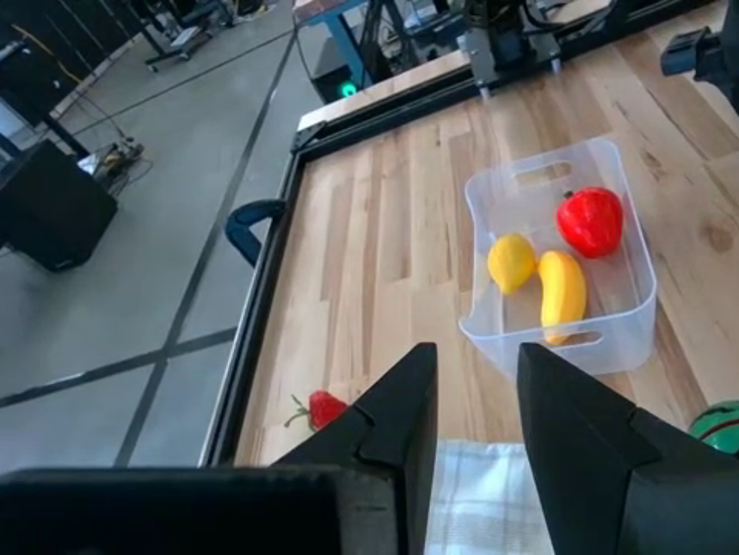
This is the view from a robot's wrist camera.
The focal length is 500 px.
Query: Is the banana more or less of a hazard to an arm working on the left side of the view than to one on the right?
Result: Less
Query: If the camera image were mistakenly flipped horizontally, would the banana appear to the left or right of the gripper?
Result: Left
Query: Suppose a sheet of paper hides the photo's right half. Would most of the lemon be hidden?
Result: Yes
